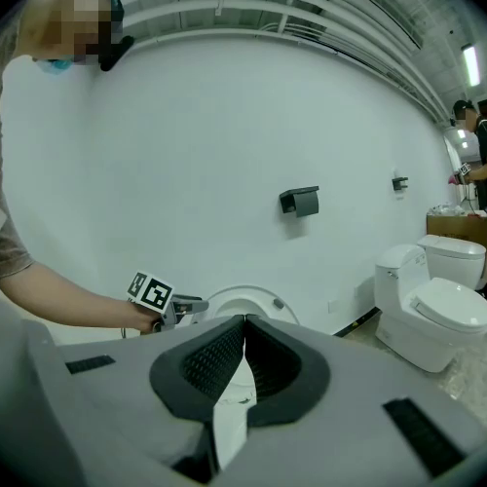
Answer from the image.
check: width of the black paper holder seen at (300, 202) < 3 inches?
No

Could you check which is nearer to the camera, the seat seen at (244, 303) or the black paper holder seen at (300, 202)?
Of the seat seen at (244, 303) and the black paper holder seen at (300, 202), the one in front from the camera's view is the seat.

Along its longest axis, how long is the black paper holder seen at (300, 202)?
The actual length of the black paper holder seen at (300, 202) is close to 0.183 metres.

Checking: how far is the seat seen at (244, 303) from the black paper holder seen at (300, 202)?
The seat seen at (244, 303) and the black paper holder seen at (300, 202) are 0.486 metres apart.

